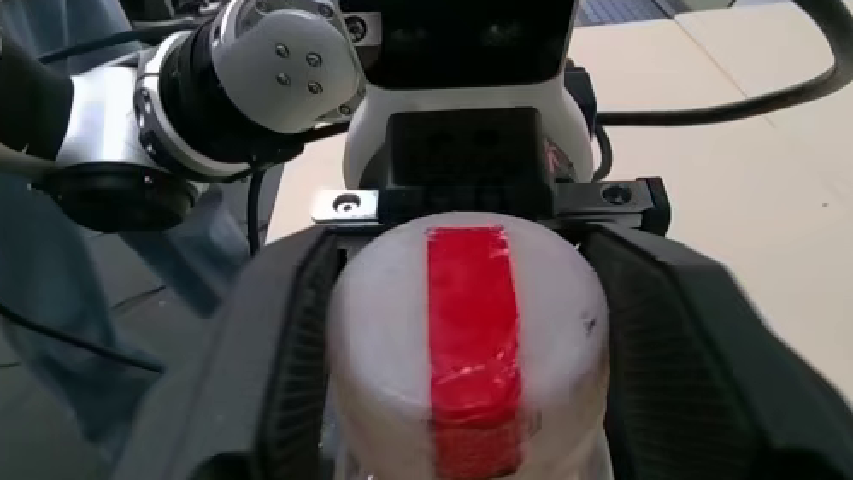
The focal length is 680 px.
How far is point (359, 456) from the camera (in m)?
0.086
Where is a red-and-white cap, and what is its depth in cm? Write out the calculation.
Pixel: (467, 318)
Opposite edges: (330, 362), (605, 362)
Apparent size = 605 - 330 = 275 px
Actual size: about 3.3 cm
Distance from the camera = focal length * actual size / apparent size = 680 * 3.3 / 275 = 8.2 cm
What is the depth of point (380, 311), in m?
0.085
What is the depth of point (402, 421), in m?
0.076
